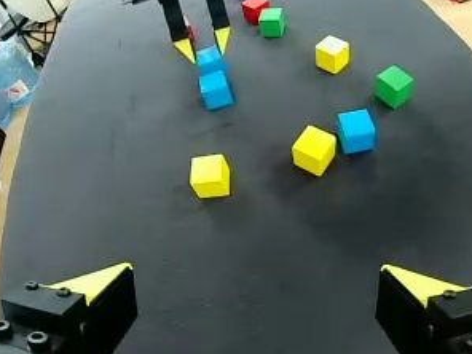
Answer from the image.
Question: Suppose the yellow cube at 314,144 and the small green cube at 393,88 swapped spots. In the image, which side of the small green cube at 393,88 would the yellow cube at 314,144 then be on: left or right?
Answer: right

Question: Would a gripper entering from the right border of the photo reach the blue cube at 357,133 sooner than one entering from the left border?
Answer: yes

Question: Pulling a string tight with the small green cube at 393,88 as the anchor and the yellow cube at 314,144 as the far end, which way does it stretch in the image, right or left?
Answer: left

